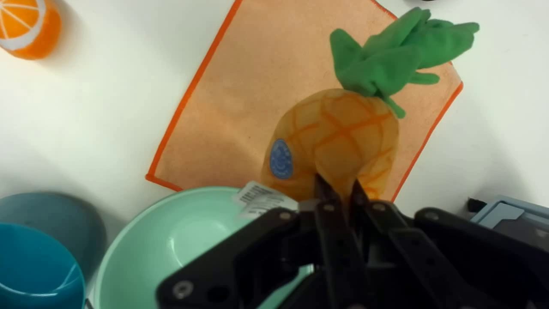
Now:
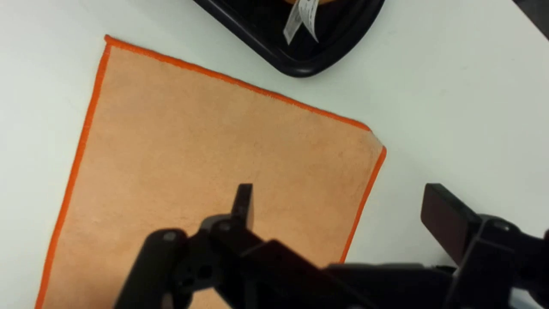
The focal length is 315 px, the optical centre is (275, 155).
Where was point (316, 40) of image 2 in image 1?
out of view
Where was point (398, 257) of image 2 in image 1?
[447, 182]
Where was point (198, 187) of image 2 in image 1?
[314, 77]
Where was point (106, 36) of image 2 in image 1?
out of view
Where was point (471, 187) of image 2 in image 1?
[511, 137]
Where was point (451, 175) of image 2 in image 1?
[500, 122]
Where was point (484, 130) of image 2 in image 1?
[531, 91]
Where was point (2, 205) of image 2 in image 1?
[153, 47]
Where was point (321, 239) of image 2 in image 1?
[395, 150]
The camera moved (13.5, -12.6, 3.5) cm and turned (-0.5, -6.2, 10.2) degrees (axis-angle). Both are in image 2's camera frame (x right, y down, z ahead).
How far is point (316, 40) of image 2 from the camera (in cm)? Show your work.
Same point in image 1: out of view, so can't triangulate
Depth by eye ≈ 28.7 cm
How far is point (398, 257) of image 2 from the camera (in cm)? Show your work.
Same point in image 1: (447, 182)
Lens distortion: small
Corrected for the turn = (447, 182) rotated by (0.5, 6.2, -10.2) degrees = (496, 145)
Shift in y = 145 − 257 = -112 px
Pixels from centre = 145 − 155 = -10 px
Depth = (focal length × move down − pixels from centre × move ahead) / shift = (315 × (-12.6) − (-10) × 3.5) / (-112) = (-3969 − (-35)) / (-112) = -3934 / (-112) = 35.1 cm
